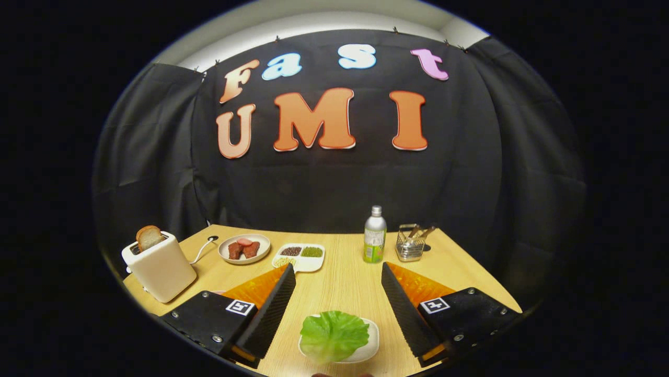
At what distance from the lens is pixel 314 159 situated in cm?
73.7

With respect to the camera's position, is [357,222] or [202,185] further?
[202,185]

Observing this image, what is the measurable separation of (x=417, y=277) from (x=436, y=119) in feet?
2.542

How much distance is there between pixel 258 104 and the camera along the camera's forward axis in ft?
2.322

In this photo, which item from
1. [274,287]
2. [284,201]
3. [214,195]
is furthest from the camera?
[214,195]

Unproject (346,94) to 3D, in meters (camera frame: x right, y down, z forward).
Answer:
(0.032, -0.512, 0.636)

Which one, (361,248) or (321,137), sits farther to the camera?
(321,137)

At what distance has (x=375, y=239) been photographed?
1.452 ft

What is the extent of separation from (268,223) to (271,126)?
581 millimetres

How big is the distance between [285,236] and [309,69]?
3.021ft

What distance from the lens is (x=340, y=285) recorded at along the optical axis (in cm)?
37.3

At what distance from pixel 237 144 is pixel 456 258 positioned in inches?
44.63

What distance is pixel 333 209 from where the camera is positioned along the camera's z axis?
2.561 feet

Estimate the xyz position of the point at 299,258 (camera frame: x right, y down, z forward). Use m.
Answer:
(-0.121, 0.220, 0.479)

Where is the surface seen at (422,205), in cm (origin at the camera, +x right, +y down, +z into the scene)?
(37.6, 5.2, 71.4)

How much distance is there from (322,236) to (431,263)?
1.362 feet

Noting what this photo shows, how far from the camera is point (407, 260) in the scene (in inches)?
17.47

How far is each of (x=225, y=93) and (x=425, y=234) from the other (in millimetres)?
1333

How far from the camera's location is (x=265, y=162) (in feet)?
2.560

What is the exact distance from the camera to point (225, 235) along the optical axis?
629 mm

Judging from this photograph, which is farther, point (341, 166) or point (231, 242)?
point (341, 166)

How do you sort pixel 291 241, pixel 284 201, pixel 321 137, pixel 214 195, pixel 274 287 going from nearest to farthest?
pixel 274 287
pixel 291 241
pixel 321 137
pixel 284 201
pixel 214 195

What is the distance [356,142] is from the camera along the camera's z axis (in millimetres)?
690
